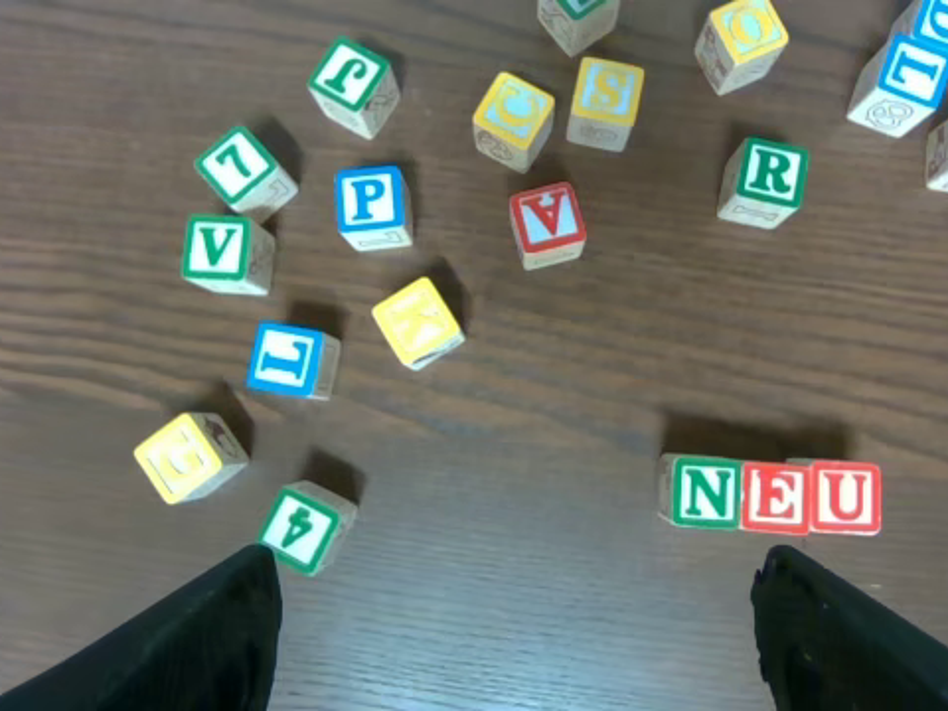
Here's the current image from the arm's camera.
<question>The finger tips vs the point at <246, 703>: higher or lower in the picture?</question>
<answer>In the picture, the finger tips appear higher than the point at <246, 703>.</answer>
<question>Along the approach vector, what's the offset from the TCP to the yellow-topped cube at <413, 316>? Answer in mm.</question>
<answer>Around 195 millimeters forward.</answer>
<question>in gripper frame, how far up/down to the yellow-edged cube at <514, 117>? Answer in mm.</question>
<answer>The gripper's vertical error to the yellow-edged cube at <514, 117>, expressed in its own frame, is 41 millimeters up.</answer>
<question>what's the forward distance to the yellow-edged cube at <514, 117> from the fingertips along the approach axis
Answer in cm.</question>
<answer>24.5 centimeters from the fingertips.</answer>
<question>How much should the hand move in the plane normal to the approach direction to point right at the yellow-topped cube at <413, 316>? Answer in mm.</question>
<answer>Move the gripper 44 millimeters to the left and 39 millimeters down.</answer>
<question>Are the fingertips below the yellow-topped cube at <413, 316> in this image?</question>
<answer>Yes.</answer>
